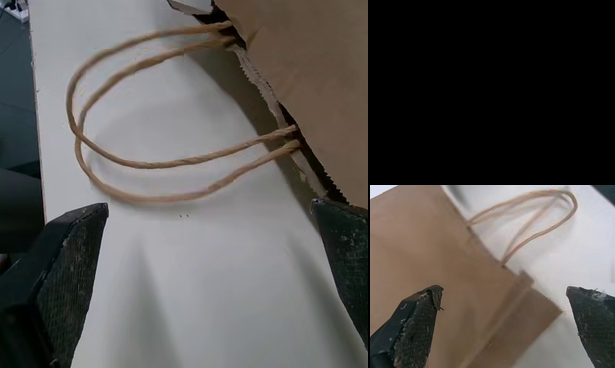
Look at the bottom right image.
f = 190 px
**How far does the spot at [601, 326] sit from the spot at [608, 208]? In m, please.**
The distance is about 0.150 meters.

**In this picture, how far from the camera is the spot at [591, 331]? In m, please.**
0.081 meters.

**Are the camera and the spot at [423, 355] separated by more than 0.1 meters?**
no

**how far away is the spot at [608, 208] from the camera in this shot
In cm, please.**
It's about 17.7 centimeters away.

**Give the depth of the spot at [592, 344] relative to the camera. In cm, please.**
Its depth is about 8.0 centimeters.

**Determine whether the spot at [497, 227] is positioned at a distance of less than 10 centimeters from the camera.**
no

